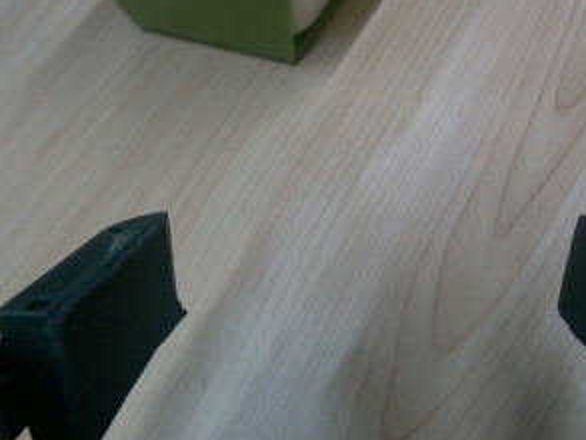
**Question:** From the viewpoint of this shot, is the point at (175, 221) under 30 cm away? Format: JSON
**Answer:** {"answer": true}

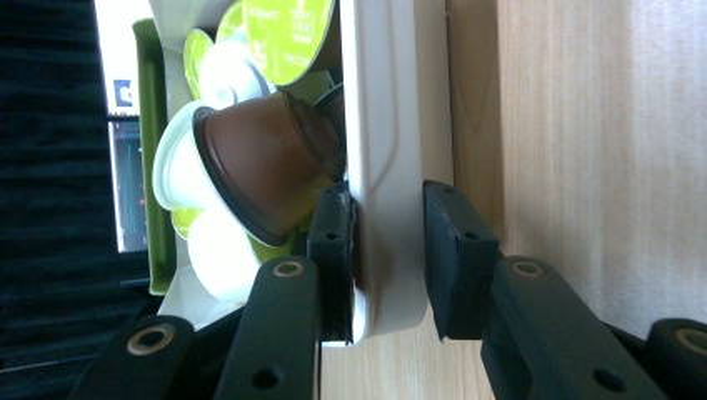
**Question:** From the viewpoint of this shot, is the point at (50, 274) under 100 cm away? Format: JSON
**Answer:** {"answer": false}

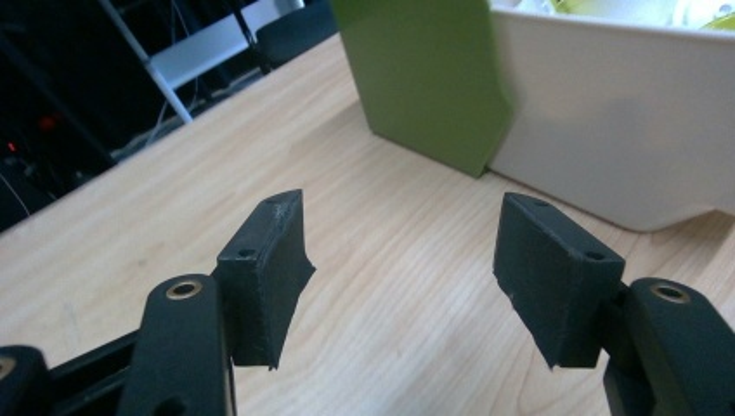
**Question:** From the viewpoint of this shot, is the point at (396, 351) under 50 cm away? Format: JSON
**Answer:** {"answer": true}

